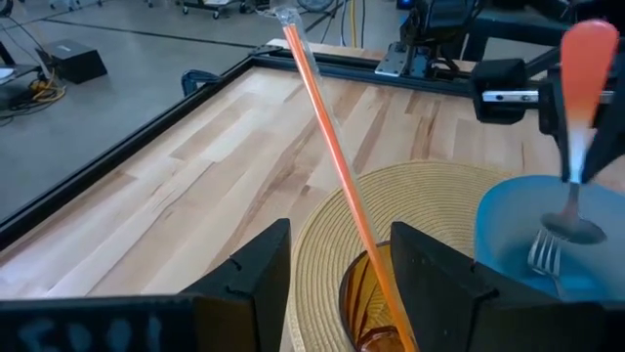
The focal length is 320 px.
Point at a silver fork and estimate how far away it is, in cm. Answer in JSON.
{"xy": [543, 257], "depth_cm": 33.9}
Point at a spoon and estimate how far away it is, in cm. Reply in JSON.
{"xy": [591, 39], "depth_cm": 21.3}
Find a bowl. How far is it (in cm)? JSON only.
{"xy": [528, 196], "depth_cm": 33.1}
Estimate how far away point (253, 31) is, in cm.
453.8
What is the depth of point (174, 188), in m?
0.461
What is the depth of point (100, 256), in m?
0.369
